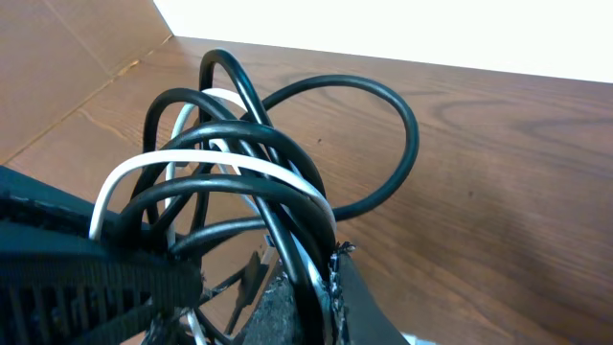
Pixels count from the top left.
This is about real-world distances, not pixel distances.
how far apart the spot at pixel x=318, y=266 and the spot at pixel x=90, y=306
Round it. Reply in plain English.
The spot at pixel x=318, y=266 and the spot at pixel x=90, y=306 sit about 7 centimetres from each other.
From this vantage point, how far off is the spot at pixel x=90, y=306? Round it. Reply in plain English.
The spot at pixel x=90, y=306 lies at roughly 9 centimetres from the camera.
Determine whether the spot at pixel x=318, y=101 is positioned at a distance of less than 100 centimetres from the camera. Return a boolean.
true
